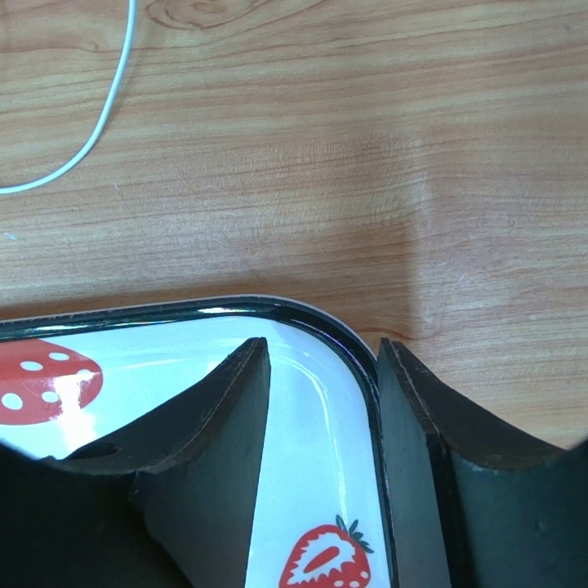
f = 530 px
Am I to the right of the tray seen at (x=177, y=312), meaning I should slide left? yep
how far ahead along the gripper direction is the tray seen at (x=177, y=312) 16 millimeters
